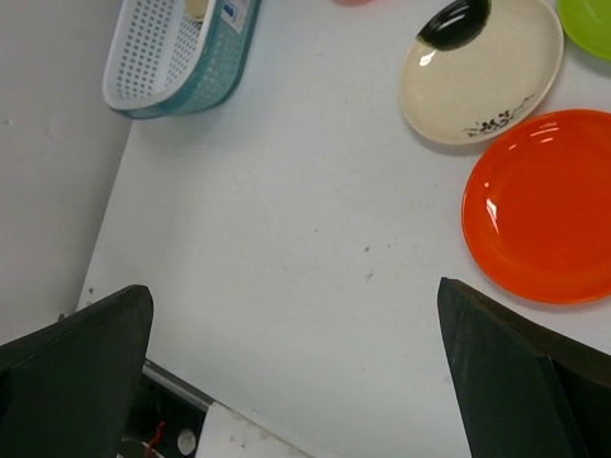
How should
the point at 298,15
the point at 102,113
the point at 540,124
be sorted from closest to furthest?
the point at 540,124, the point at 298,15, the point at 102,113

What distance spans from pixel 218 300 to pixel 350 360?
8.04 inches

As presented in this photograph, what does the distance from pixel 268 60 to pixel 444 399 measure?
0.459 meters

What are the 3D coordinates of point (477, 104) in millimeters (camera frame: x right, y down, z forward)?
(153, -111, 444)

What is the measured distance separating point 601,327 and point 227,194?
43.8cm

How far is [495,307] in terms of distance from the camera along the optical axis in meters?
0.115

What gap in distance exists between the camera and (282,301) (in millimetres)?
540

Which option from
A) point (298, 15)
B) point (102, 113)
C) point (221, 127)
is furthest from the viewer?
point (102, 113)

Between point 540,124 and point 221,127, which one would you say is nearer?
point 540,124

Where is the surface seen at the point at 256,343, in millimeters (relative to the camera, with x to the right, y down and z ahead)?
(-53, 125, 550)

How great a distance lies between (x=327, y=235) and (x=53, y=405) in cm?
43.2

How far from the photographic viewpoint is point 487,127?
43.0 cm

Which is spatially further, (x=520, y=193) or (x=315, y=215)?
(x=315, y=215)

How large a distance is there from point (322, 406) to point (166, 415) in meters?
0.240

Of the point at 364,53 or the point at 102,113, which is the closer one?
the point at 364,53

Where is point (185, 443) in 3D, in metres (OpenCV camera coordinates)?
(-0.140, 0.251, 0.585)

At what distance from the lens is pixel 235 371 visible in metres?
0.560

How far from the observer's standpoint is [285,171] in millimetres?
580

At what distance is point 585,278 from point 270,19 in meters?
0.504

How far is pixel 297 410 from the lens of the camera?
19.48 inches

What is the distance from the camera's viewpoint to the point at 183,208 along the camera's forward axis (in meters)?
0.694

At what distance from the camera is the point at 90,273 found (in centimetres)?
81.8

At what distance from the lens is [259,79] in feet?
2.130
